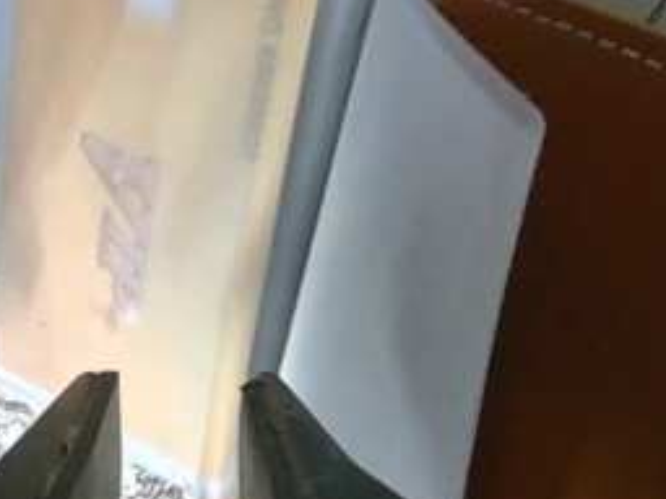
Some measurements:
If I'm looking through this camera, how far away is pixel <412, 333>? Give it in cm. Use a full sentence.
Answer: Pixel <412, 333> has a depth from the camera of 15.8 cm.
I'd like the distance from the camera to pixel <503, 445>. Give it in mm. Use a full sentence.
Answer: From where the picture was taken, pixel <503, 445> is about 166 mm away.
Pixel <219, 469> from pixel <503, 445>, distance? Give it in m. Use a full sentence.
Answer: Pixel <219, 469> and pixel <503, 445> sit about 0.048 m from each other.
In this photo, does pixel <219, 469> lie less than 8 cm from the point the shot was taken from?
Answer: Nope.
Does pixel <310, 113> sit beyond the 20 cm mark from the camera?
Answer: Nope.
